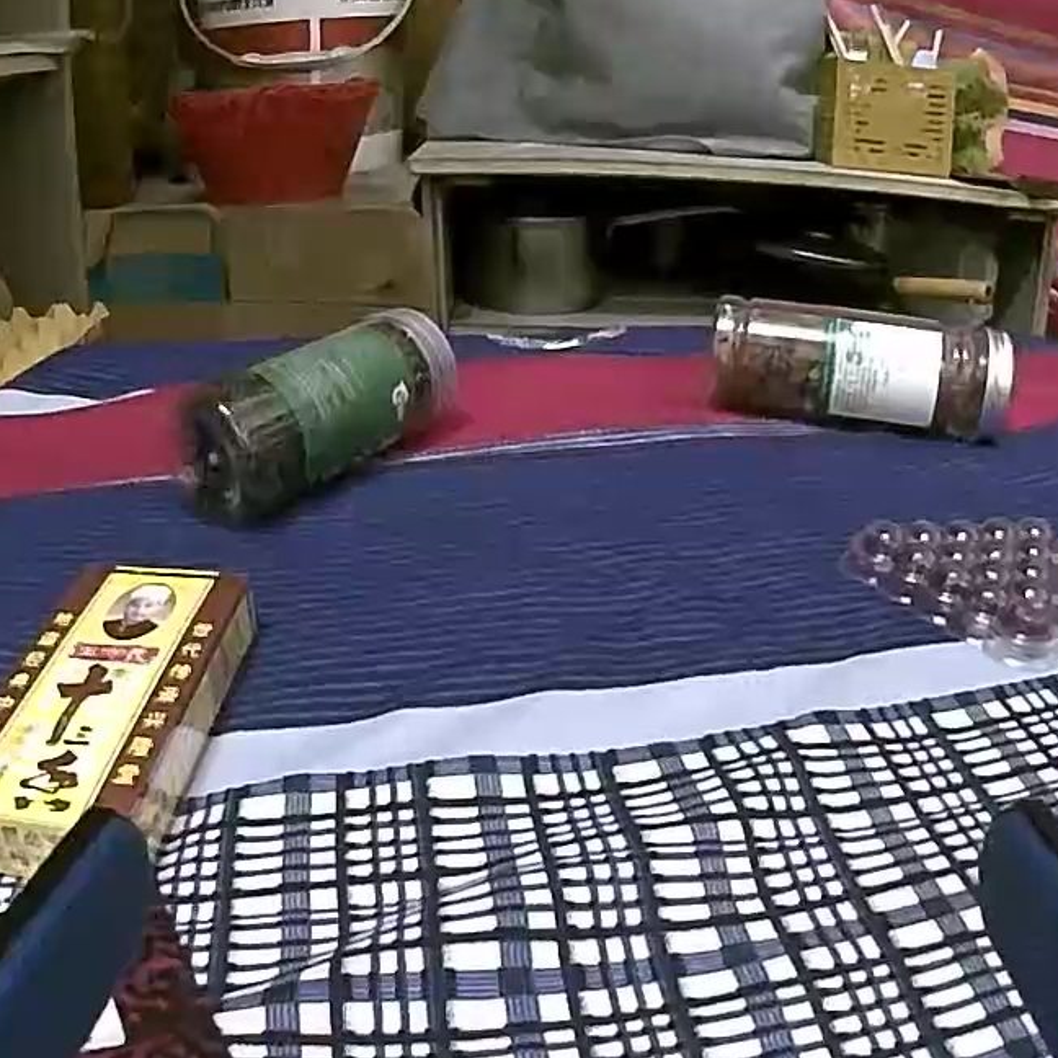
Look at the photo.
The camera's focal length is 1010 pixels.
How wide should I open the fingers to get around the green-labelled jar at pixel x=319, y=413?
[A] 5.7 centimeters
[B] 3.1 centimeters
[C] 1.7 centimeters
A

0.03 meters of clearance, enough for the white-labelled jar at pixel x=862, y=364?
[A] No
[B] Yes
A

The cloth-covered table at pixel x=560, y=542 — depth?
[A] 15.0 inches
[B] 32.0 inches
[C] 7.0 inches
A

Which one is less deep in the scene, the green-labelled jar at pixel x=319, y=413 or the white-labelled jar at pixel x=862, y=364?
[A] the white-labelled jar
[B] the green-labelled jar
B

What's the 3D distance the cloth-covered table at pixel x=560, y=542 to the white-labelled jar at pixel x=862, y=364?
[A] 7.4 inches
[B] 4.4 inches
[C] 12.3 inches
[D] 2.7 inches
A

